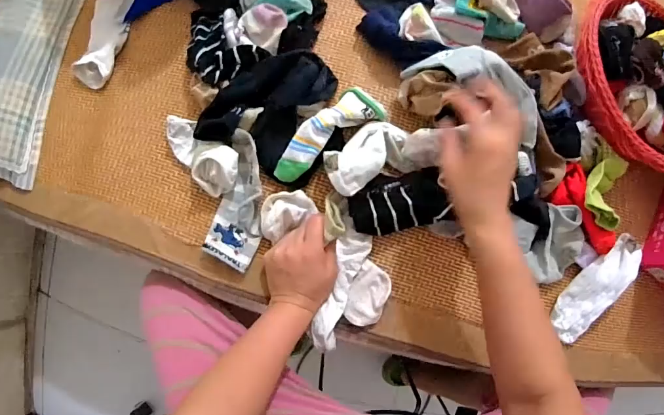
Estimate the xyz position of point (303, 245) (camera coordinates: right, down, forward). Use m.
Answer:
(-0.032, 0.043, 0.455)

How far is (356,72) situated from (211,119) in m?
0.199

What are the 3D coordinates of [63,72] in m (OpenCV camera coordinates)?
(-0.429, -0.204, 0.512)

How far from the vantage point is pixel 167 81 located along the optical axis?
510mm

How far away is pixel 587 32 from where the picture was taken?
42.6 centimetres

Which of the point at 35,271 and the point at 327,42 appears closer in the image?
the point at 327,42

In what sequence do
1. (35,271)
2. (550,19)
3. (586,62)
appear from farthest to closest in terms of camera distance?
(35,271) > (550,19) > (586,62)

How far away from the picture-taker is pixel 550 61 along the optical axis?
0.458 m

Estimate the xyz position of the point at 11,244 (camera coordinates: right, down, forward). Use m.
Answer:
(-0.786, 0.111, 0.763)

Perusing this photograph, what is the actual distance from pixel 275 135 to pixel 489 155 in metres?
0.252

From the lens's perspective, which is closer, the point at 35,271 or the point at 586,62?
the point at 586,62

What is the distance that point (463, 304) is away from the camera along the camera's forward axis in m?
0.494

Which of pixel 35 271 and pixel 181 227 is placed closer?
pixel 181 227

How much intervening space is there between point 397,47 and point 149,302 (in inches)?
18.95

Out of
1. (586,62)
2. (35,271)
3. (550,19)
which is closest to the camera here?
(586,62)

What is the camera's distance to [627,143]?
415 millimetres

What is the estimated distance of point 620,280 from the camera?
43.7 cm

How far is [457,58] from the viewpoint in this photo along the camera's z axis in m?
0.434

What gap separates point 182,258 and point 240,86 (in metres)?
0.228

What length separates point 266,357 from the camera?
0.387 metres

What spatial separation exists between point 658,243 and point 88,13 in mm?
970

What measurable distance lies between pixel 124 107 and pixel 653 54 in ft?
2.528

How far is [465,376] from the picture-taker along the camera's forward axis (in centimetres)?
74.3
